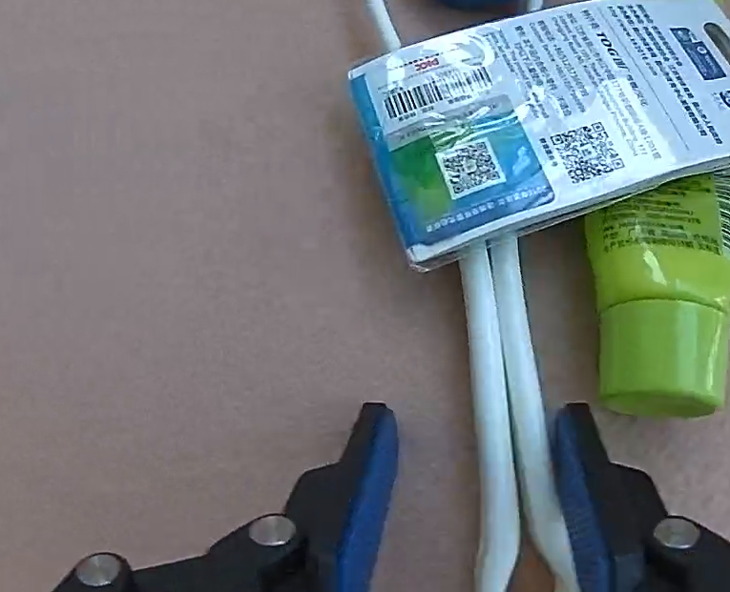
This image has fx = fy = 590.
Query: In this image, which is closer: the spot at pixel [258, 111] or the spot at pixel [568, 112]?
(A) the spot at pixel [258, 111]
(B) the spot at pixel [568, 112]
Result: B
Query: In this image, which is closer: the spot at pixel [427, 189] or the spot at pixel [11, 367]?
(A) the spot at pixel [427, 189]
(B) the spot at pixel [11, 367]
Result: A
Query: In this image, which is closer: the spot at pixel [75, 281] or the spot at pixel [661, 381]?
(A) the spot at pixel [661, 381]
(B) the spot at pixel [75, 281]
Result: A
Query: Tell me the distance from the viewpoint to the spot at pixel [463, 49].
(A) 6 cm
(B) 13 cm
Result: B
